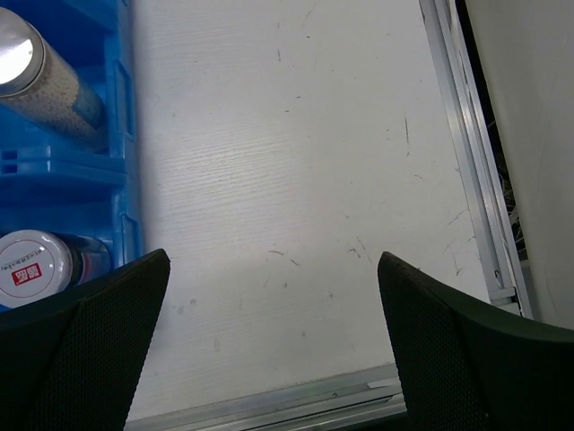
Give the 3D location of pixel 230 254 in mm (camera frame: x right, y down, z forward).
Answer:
(-61, 36, 380)

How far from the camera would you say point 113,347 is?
0.104m

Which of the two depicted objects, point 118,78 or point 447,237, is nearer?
point 118,78

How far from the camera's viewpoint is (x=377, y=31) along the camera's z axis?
0.423 metres

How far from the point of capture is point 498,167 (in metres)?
0.444

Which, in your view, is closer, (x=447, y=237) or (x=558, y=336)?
(x=558, y=336)

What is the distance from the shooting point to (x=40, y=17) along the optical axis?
30.9 cm

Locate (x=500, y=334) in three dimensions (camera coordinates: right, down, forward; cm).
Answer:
(4.0, 2.1, 6.5)

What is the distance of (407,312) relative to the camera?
0.113 meters

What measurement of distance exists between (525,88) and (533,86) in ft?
0.041

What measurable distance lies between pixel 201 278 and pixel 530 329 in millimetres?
338

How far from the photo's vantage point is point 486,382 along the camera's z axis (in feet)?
0.224

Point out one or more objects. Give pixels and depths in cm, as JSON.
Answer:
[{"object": "metal rail", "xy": [466, 153], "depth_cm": 42.7}]

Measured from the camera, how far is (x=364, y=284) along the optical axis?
0.388 metres

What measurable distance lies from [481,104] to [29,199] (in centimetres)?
53.0

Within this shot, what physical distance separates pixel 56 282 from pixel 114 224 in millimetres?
71

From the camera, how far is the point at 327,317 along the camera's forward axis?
381 mm
